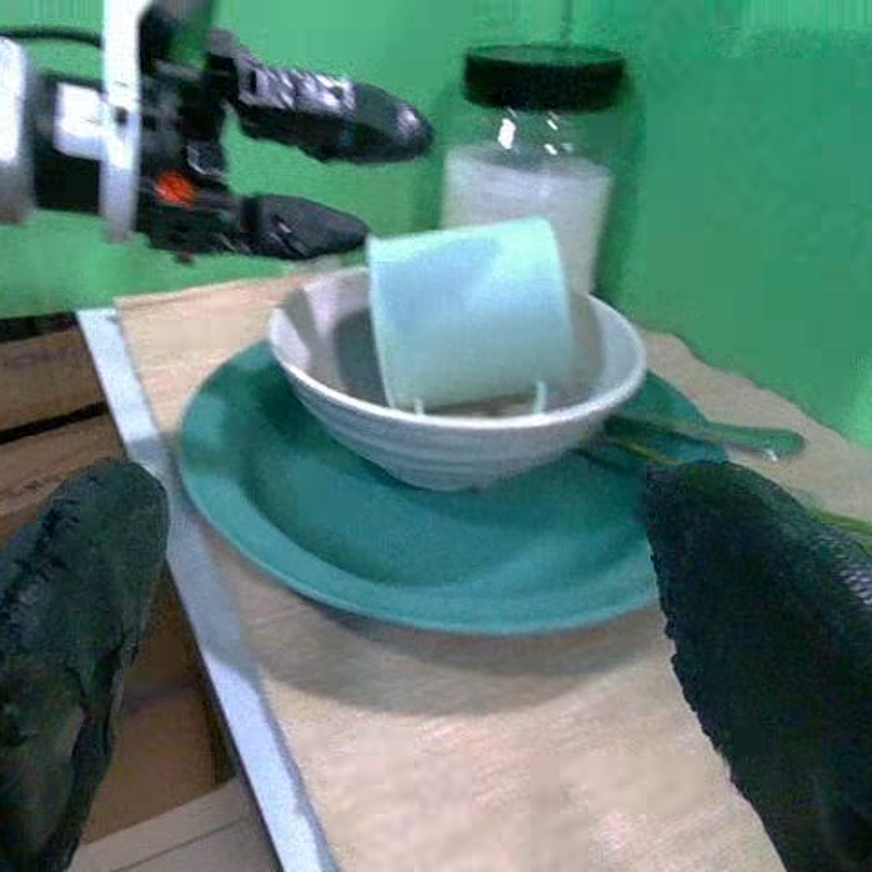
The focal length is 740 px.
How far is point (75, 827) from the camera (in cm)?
7.0
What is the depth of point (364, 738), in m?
0.23
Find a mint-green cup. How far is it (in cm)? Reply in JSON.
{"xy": [467, 300], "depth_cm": 29.4}
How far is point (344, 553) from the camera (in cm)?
28.5
